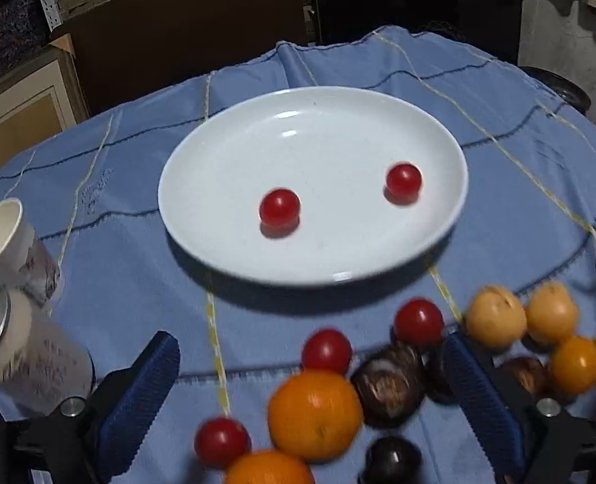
> How far off is the point at column 100, row 88 from whoever took this picture? No need to be exact.
In camera coordinates, the point at column 100, row 88 has a depth of 98 centimetres.
> From where this photo was taken, how far away is the point at column 535, row 138? No need to be exact.
As far as I can tell, the point at column 535, row 138 is 30 centimetres from the camera.
> Is the distance from the camera to the point at column 423, row 387 greater than the distance to the point at column 214, row 333? (yes/no)
No
> What's the camera depth reading for the point at column 49, row 302? No need to be exact.
The point at column 49, row 302 lies at roughly 24 centimetres from the camera.
> how far the point at column 100, row 88 from the point at column 214, row 333
No need to be exact.
Between the point at column 100, row 88 and the point at column 214, row 333, the distance is 117 centimetres.
> I'd like to know which is nearer the camera: the point at column 376, row 99 or the point at column 525, row 56.
Between the point at column 525, row 56 and the point at column 376, row 99, the nearer to the camera turns out to be the point at column 376, row 99.
